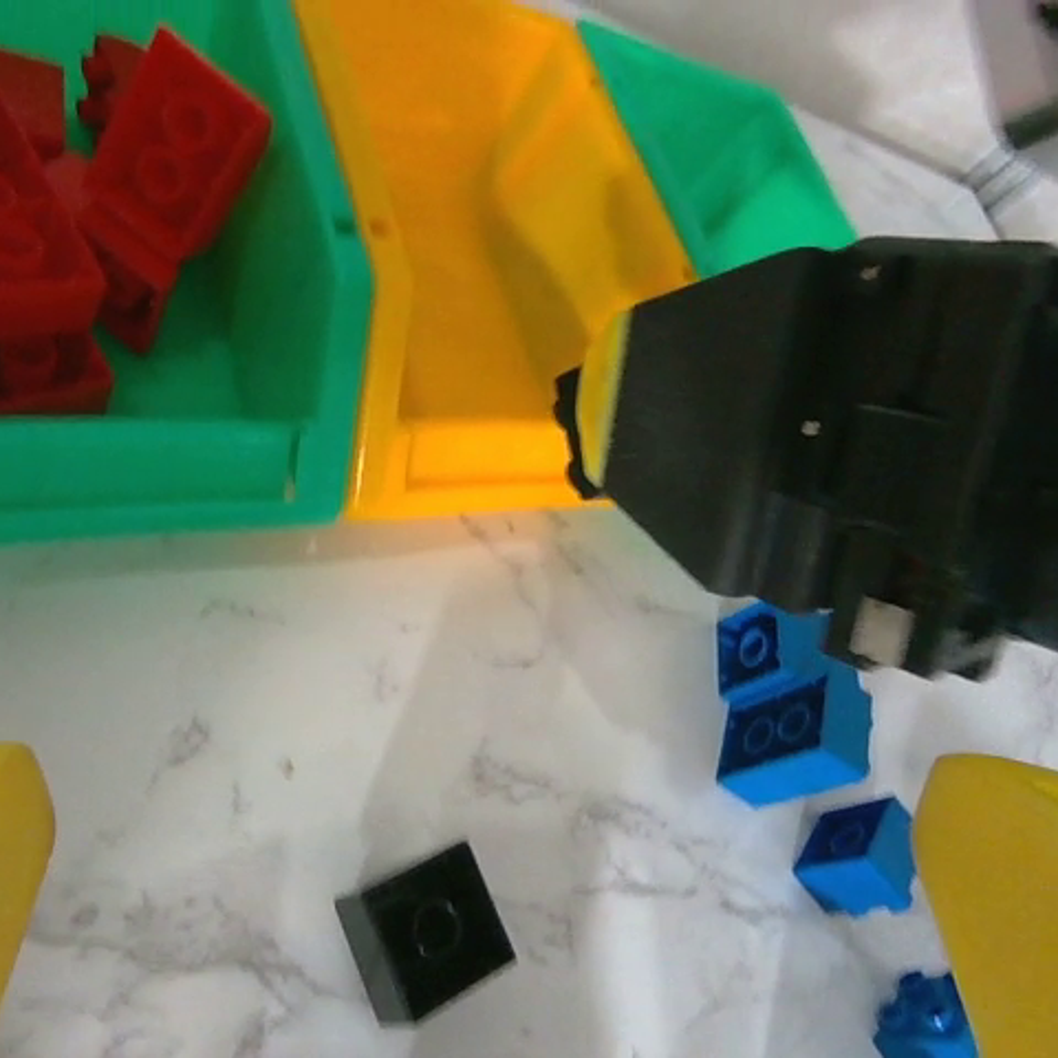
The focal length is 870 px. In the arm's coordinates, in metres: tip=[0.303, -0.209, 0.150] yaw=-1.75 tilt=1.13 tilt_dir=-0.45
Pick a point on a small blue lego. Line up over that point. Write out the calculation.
Small blue lego: pixel (856, 869)
Going straight down, the gripper lands at: (184, 920)
Offset right in the picture ~ 0.202 m
Offset up in the picture ~ 0.025 m
Picture right, in the arm's axes = (cos(yaw), sin(yaw)) = (cos(-1.75), sin(-1.75)) = (-0.178, -0.984)
Picture up, in the arm's axes = (-sin(yaw), cos(yaw)) = (0.984, -0.178)
Move = offset right * picture right + offset up * picture up = 0.202 * (-0.178, -0.984) + 0.025 * (0.984, -0.178) = (-0.011, -0.203) m
Goal = tip + move = (0.303, -0.209) + (-0.011, -0.203) = (0.292, -0.412) m
Length of the move = sqrt((-0.011)**2 + (-0.203)**2) = 0.203 m
Lined up already (within 0.02 m)? 0.203 >= 0.02, so no
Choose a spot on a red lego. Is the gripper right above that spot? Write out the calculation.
Red lego: pixel (14, 274)
Going straight down, the gripper lands at: (184, 920)
Offset right in the picture ~ -0.075 m
Offset up in the picture ~ 0.131 m
Picture right, in the arm's axes = (cos(yaw), sin(yaw)) = (cos(-1.75), sin(-1.75)) = (-0.178, -0.984)
Picture up, in the arm's axes = (-sin(yaw), cos(yaw)) = (0.984, -0.178)
Move = offset right * picture right + offset up * picture up = -0.075 * (-0.178, -0.984) + 0.131 * (0.984, -0.178) = (0.142, 0.050) m
Goal = tip + move = (0.303, -0.209) + (0.142, 0.050) = (0.445, -0.159) m
Length of the move = sqrt(0.142**2 + 0.050**2) = 0.151 m
Lined up (within 0.02 m)? 0.151 >= 0.02, so no
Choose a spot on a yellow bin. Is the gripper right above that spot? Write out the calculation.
Yellow bin: pixel (512, 219)
Going straight down, the gripper lands at: (184, 920)
Offset right in the picture ~ 0.078 m
Offset up in the picture ~ 0.264 m
Picture right, in the arm's axes = (cos(yaw), sin(yaw)) = (cos(-1.75), sin(-1.75)) = (-0.178, -0.984)
Picture up, in the arm's axes = (-sin(yaw), cos(yaw)) = (0.984, -0.178)
Move = offset right * picture right + offset up * picture up = 0.078 * (-0.178, -0.984) + 0.264 * (0.984, -0.178) = (0.246, -0.124) m
Goal = tip + move = (0.303, -0.209) + (0.246, -0.124) = (0.549, -0.333) m
Length of the move = sqrt(0.246**2 + (-0.124)**2) = 0.275 m
Lined up (within 0.02 m)? 0.275 >= 0.02, so no
